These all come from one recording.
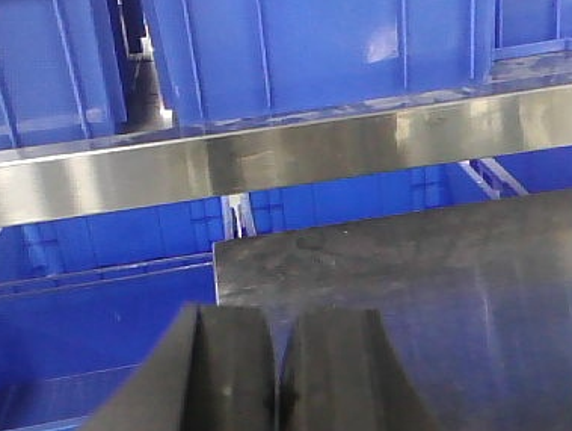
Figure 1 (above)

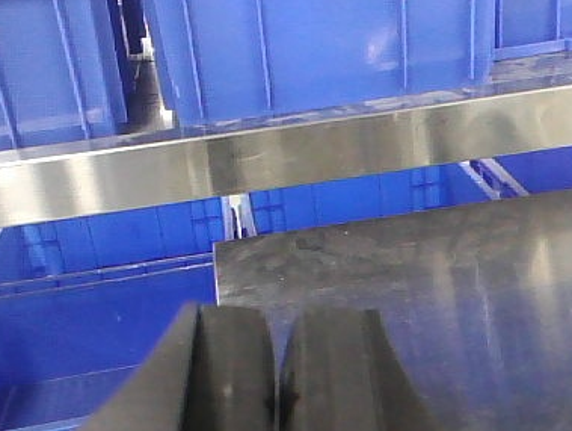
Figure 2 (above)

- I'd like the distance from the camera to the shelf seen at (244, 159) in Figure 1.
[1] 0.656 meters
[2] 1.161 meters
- 1
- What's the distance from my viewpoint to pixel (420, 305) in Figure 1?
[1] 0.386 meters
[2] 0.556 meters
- 2
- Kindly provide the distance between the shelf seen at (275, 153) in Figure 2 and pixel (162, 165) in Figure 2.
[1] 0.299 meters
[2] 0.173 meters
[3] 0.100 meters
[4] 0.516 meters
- 3
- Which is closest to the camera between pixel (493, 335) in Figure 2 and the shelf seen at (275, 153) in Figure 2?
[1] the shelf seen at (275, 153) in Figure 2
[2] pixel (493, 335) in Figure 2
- 2
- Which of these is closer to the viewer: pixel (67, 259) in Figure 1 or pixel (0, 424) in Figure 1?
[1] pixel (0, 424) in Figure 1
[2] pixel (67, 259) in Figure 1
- 1
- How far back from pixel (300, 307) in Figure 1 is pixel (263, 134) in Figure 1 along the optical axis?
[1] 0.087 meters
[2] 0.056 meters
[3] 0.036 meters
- 1
